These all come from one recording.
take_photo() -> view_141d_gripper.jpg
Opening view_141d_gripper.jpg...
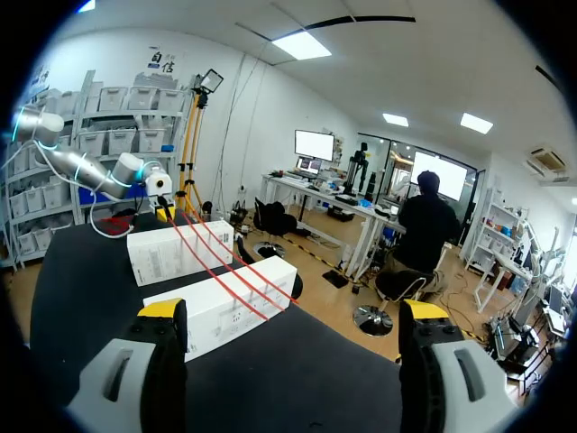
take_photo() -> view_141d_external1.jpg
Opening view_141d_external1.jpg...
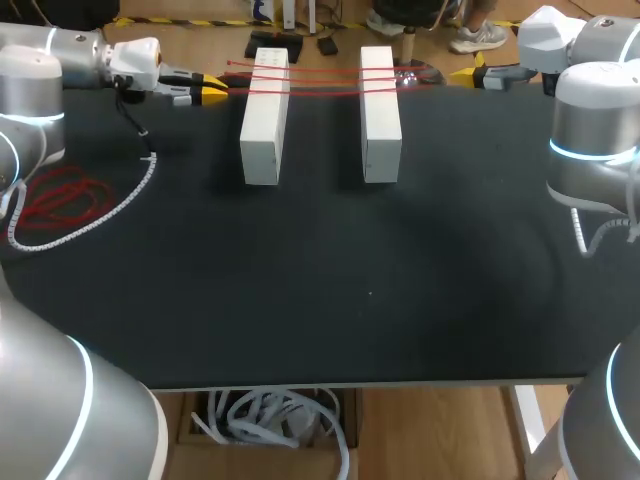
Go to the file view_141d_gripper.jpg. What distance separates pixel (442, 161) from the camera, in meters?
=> about 1.40 metres
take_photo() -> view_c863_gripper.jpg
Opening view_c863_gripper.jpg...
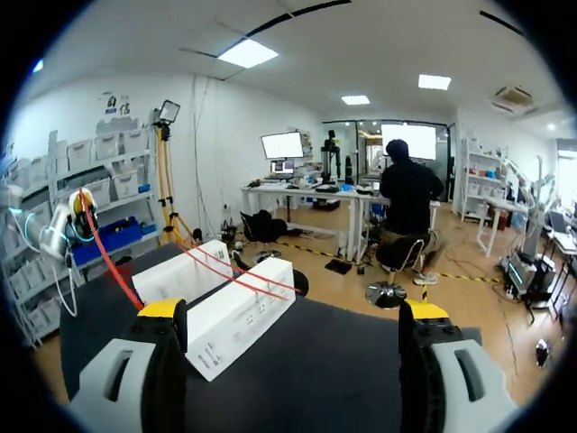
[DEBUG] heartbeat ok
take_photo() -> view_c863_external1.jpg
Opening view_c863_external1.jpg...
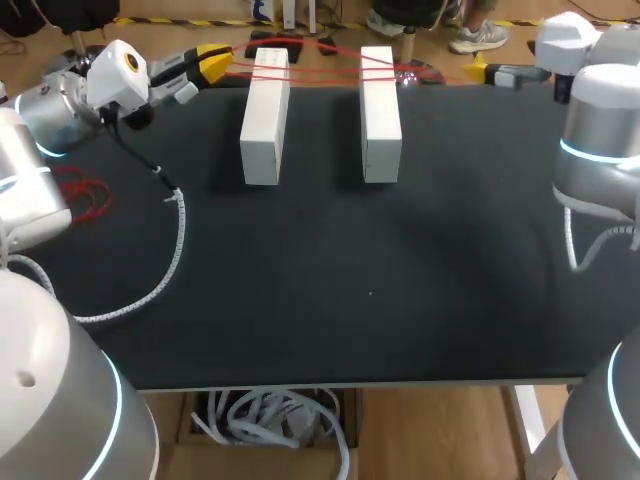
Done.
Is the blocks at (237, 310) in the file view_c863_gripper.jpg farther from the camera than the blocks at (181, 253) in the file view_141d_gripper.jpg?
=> no
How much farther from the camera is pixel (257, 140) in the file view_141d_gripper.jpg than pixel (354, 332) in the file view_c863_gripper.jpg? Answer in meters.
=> 2.57 metres
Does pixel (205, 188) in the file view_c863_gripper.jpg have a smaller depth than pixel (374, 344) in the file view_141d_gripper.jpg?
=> no
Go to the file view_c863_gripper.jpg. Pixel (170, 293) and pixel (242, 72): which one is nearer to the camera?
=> pixel (170, 293)
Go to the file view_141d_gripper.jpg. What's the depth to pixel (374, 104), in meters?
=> about 3.18 metres
